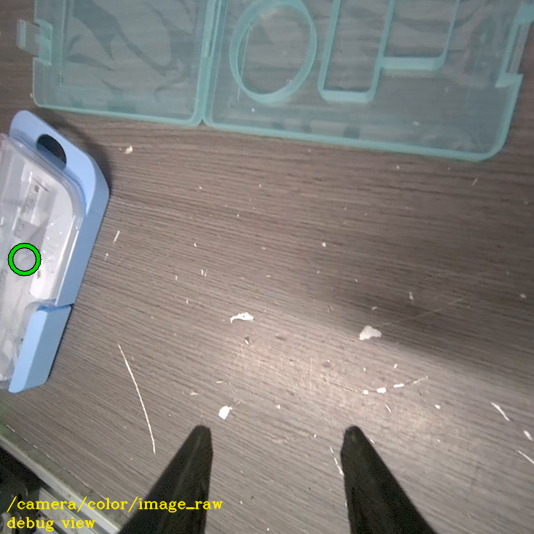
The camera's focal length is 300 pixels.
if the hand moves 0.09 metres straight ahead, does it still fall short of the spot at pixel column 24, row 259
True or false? True
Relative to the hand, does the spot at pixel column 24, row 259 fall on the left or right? Left
